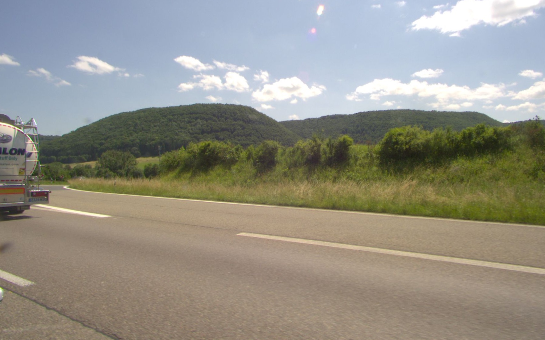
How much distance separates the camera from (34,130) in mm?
11104

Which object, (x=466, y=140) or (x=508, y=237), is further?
(x=466, y=140)

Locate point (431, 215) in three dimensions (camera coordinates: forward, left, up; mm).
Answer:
(10632, -5438, -1491)

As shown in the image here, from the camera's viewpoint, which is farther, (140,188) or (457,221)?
(140,188)

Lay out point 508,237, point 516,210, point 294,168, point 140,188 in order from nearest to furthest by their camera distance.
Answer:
point 508,237
point 516,210
point 140,188
point 294,168

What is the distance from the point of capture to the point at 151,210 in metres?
12.4

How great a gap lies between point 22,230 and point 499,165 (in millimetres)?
26618

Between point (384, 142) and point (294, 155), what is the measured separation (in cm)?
924

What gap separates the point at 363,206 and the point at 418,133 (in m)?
17.8

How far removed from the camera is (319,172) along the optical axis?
29272mm

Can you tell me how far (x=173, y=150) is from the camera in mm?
45579

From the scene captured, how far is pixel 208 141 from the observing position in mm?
39345

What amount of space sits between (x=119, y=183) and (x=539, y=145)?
32.6m

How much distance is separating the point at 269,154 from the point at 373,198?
22238 mm

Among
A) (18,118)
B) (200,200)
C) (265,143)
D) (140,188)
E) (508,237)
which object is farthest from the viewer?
(265,143)

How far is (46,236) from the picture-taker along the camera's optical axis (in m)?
7.53

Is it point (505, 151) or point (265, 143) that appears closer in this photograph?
point (505, 151)

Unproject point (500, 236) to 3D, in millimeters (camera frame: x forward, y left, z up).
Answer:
(7223, -5333, -1491)

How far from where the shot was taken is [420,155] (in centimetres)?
2634

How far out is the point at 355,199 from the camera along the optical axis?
13033 millimetres

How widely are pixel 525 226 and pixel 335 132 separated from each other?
2236 cm

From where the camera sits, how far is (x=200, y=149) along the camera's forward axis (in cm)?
3921

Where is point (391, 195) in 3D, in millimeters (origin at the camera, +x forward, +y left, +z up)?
(12785, -4876, -1019)
